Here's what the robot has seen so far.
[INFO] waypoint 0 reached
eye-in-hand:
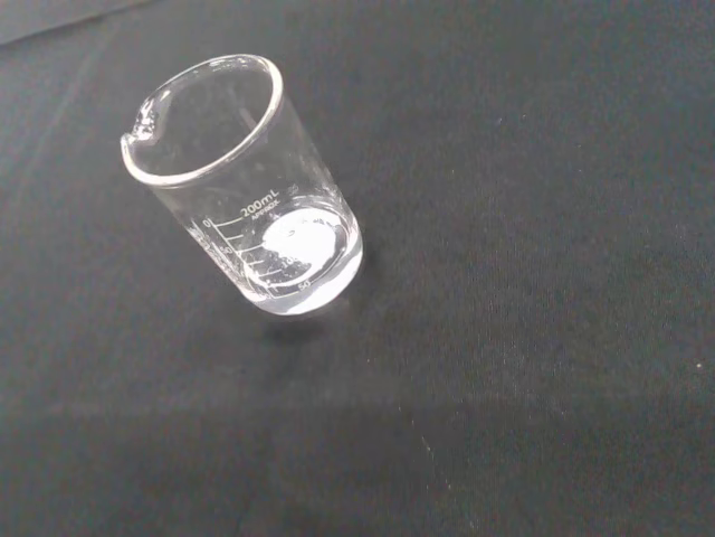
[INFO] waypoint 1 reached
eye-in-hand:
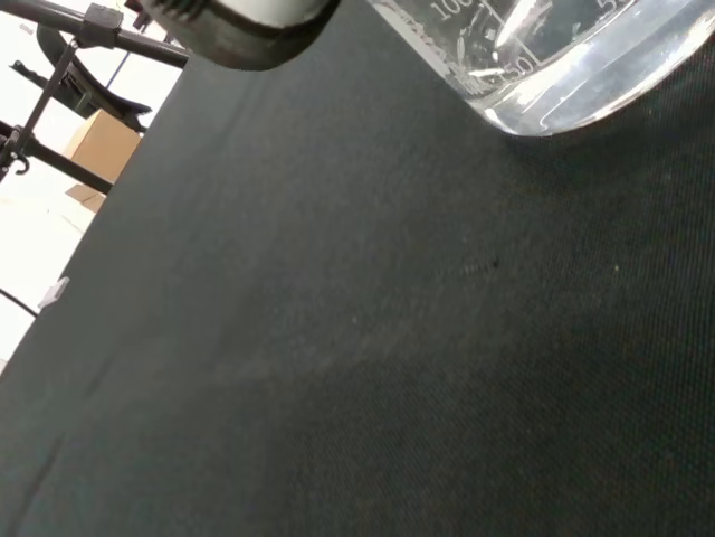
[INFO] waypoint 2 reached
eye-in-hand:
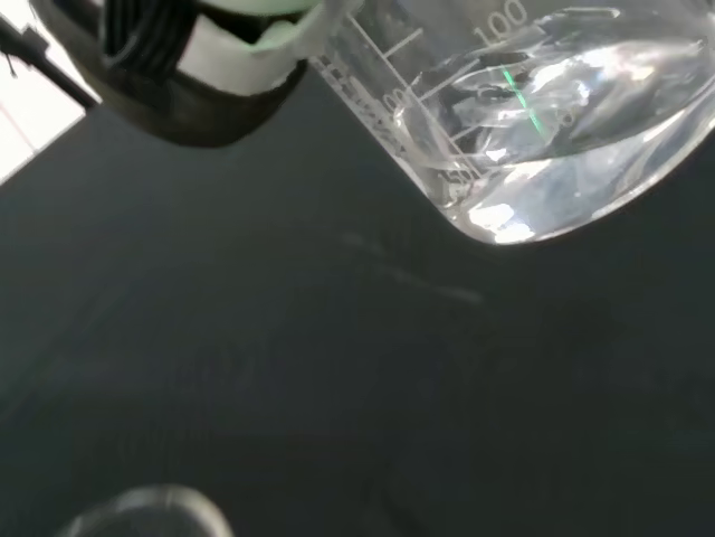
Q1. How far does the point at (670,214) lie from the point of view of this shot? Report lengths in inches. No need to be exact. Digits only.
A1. 15

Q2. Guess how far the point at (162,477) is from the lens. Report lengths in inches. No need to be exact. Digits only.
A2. 13

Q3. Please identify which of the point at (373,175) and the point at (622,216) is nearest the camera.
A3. point at (622,216)

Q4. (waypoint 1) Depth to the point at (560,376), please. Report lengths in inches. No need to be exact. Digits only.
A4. 4

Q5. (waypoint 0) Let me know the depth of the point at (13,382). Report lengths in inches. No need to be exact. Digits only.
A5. 14

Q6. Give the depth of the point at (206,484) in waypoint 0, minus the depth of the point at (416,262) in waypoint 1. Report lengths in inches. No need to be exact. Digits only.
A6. 5

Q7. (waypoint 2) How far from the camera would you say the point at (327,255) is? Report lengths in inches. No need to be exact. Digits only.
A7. 17

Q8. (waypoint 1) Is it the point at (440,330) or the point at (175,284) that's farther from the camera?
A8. point at (175,284)

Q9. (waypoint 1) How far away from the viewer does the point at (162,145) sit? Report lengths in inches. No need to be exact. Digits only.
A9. 19

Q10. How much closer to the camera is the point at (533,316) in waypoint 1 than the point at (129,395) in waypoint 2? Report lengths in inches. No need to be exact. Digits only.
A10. 10

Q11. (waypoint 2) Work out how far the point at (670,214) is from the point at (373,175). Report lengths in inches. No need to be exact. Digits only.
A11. 8

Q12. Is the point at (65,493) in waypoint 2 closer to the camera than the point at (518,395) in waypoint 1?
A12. No

